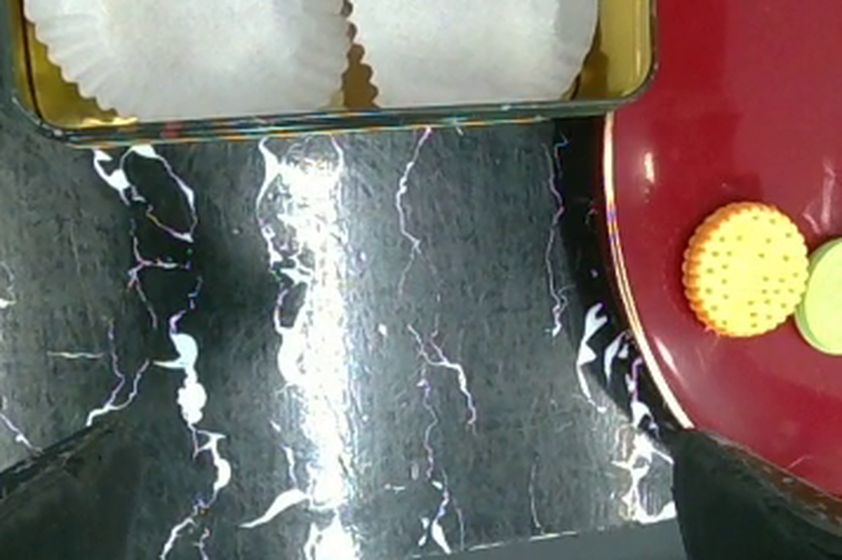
(1) Sweeping your eyes across from the right edge, would the red plate near [782, 29] be seen after or before the midpoint?
a) before b) after
Solution: a) before
(2) To move the red plate near [782, 29] toward the frame edge it is already nearest, should the wrist yaw right or left?
a) right b) left
Solution: b) left
